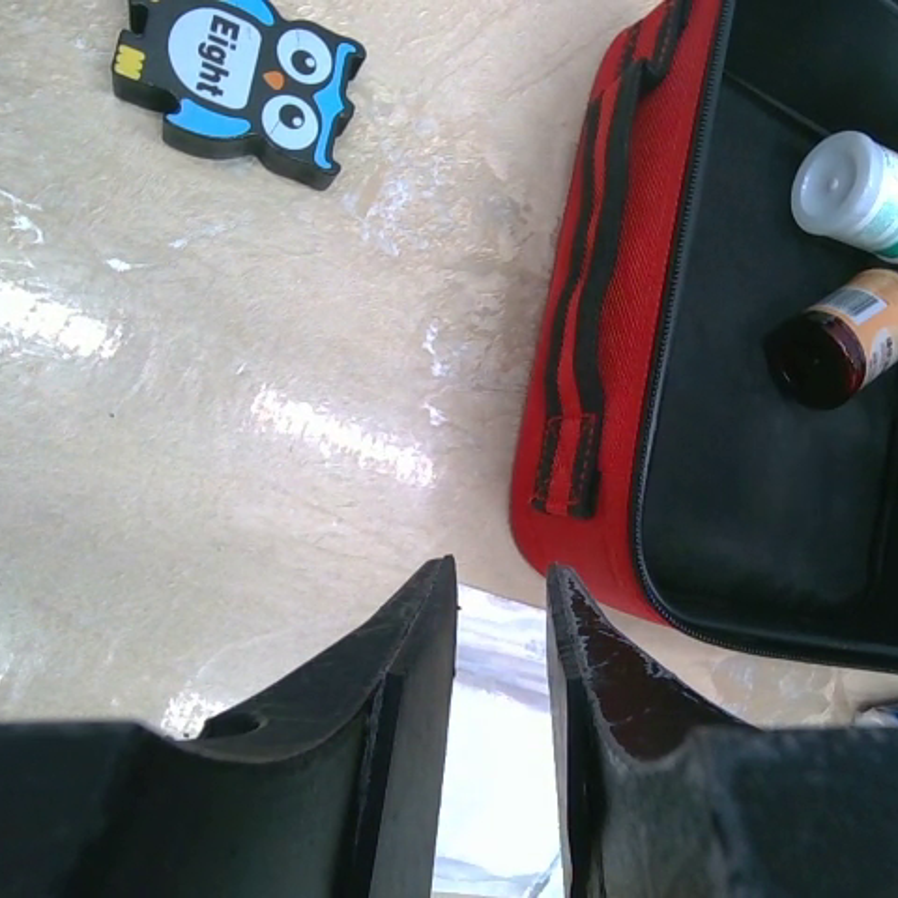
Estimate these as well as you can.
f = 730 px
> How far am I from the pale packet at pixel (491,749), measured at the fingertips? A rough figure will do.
Around 0.16 metres to the pale packet at pixel (491,749).
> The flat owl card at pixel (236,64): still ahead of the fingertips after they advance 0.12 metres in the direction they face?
yes
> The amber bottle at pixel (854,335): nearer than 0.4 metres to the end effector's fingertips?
yes
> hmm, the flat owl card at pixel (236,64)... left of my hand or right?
Hmm, left.
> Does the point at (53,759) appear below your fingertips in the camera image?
Yes.
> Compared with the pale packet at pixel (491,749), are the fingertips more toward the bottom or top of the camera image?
The fingertips are nearer the top of the camera image than the pale packet at pixel (491,749).
